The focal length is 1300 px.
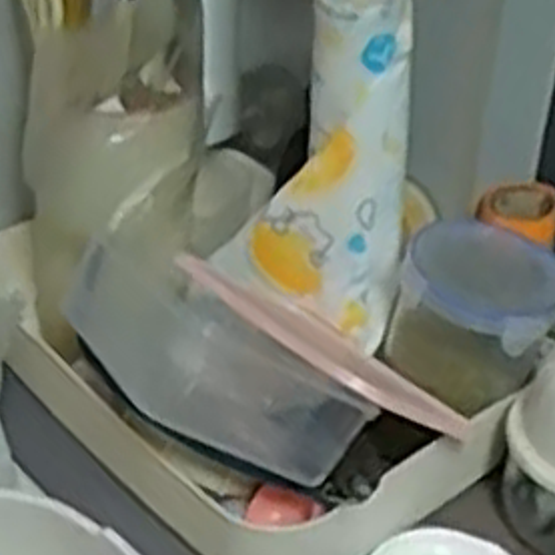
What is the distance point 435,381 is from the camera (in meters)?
0.80

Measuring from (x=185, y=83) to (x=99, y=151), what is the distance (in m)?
0.07

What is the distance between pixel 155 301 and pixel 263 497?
0.15 m

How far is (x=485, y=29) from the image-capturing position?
826 millimetres

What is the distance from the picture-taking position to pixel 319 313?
2.851ft

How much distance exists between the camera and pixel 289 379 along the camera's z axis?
90.0 cm

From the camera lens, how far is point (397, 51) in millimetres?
793

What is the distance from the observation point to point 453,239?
824 millimetres

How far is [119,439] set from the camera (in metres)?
0.77

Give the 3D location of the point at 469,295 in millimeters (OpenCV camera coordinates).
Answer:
(117, 11, 799)

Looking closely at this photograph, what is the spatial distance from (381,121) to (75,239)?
0.685 feet

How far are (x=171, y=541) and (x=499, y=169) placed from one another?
0.35 meters

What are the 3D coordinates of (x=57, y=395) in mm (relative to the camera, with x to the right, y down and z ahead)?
(-132, 71, 770)

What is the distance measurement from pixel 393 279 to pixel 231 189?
0.732 feet

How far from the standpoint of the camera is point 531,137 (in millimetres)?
911

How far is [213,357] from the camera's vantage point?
874 millimetres

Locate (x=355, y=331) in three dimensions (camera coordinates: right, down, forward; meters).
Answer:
(0.051, 0.036, 0.863)

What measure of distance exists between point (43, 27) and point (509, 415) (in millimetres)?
368

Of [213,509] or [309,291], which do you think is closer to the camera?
[213,509]

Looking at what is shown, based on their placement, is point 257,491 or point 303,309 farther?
point 303,309
